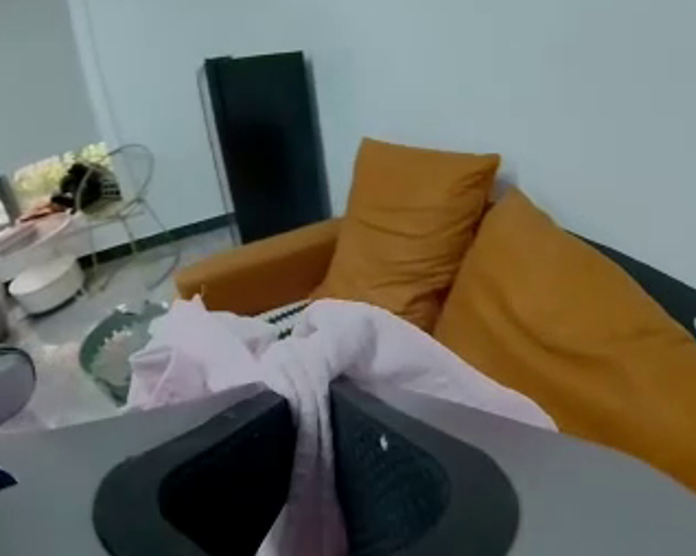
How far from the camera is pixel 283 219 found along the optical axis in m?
1.399

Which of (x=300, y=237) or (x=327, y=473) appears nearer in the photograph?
(x=327, y=473)

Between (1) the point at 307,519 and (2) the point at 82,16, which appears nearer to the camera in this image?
(1) the point at 307,519

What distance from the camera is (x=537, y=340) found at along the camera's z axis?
1.243 ft

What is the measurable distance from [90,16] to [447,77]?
2.060m

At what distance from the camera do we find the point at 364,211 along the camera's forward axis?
726 millimetres

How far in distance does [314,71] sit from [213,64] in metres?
0.385

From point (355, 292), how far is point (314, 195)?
82.4 centimetres

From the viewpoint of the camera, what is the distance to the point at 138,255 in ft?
6.455

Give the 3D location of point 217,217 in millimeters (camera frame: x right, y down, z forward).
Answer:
(-906, -404, 2161)

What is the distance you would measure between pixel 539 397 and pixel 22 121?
2696mm

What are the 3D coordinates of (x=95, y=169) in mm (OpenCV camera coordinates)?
(-1553, -619, 1617)

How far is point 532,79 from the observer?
0.460 meters

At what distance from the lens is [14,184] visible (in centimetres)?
158.1

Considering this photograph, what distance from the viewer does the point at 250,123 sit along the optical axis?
3.685ft

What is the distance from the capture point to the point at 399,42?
2.228 ft

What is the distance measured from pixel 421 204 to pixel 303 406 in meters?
0.566

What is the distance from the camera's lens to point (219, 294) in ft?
2.565

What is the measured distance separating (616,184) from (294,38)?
1.271m

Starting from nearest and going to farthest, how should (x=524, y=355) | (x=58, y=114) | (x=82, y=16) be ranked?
(x=524, y=355) → (x=82, y=16) → (x=58, y=114)

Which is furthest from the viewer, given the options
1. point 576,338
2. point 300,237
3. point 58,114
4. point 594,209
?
point 58,114

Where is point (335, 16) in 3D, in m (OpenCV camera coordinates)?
(-0.023, -0.813, 0.838)

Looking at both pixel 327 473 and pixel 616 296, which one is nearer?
pixel 327 473
